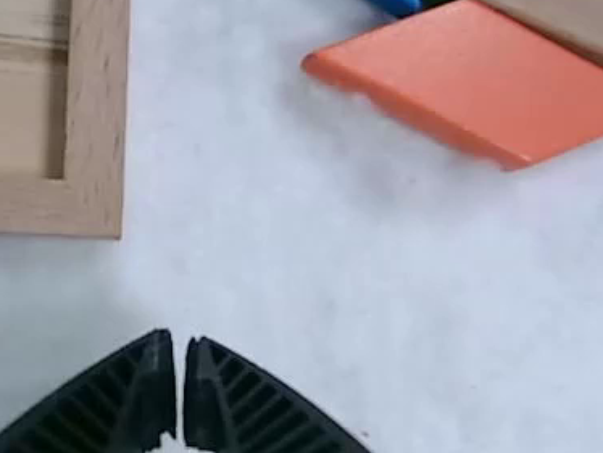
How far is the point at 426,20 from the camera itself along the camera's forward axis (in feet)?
0.426

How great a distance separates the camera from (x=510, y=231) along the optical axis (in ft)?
0.466

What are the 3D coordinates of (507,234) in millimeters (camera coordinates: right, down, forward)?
(39, 2, 142)

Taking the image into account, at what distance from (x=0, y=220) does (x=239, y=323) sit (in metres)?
0.045

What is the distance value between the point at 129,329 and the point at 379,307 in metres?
0.046

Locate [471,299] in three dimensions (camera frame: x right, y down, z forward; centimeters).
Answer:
(3.2, 1.4, 14.0)

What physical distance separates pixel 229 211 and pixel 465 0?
5.4 cm

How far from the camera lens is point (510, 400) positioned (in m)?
0.142

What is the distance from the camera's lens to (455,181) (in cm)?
14.0

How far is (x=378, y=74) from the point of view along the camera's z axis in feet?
0.418

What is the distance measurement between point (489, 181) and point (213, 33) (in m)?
0.058

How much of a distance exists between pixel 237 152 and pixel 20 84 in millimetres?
39

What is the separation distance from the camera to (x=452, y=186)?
5.49 inches

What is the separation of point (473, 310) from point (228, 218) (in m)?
0.050

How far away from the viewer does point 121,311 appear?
125 mm

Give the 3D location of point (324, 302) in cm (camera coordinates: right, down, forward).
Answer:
(0.4, 1.4, 13.4)

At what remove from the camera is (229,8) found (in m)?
0.130

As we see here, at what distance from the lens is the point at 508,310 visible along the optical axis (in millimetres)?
142
